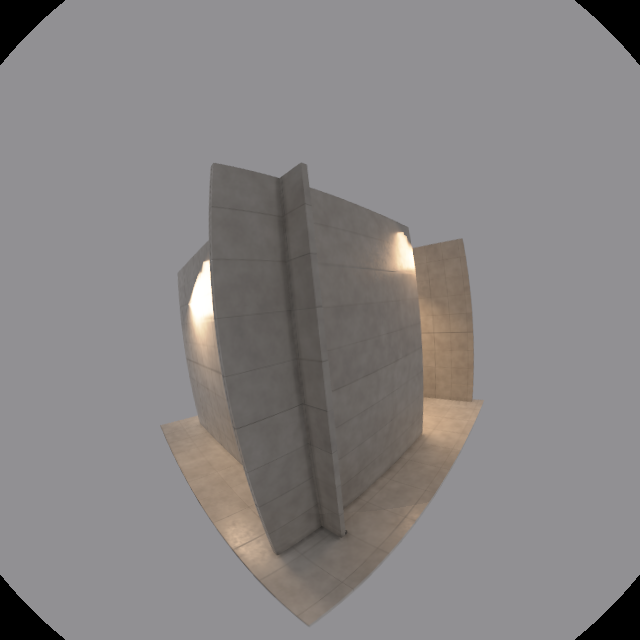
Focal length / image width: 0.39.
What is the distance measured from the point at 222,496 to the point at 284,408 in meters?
1.603

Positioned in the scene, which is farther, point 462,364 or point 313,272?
point 462,364

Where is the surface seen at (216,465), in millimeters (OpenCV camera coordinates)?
(-1301, 1829, 2535)

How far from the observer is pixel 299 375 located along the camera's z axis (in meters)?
1.498

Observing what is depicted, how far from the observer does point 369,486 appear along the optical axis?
6.649 feet

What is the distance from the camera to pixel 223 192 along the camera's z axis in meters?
1.178

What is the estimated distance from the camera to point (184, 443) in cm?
304.8

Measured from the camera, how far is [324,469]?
4.710 ft

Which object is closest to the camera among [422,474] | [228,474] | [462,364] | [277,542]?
[277,542]

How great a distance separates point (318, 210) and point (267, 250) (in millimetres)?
586

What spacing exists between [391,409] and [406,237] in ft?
6.416

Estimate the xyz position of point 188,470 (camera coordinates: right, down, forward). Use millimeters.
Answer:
(-1636, 1872, 2361)

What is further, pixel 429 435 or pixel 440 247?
pixel 440 247

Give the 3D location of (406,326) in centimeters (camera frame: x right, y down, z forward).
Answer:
(93.4, 7.0, 255.0)

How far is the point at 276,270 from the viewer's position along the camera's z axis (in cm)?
142.4

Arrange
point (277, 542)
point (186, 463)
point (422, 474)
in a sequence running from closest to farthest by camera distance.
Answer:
point (277, 542), point (422, 474), point (186, 463)

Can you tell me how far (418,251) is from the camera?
12.877 feet

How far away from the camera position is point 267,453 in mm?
1303

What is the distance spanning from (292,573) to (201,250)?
3304 mm

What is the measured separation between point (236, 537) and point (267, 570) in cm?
45.6

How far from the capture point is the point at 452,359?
3.680 metres

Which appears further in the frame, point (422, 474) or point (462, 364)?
point (462, 364)

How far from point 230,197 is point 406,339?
84.84 inches
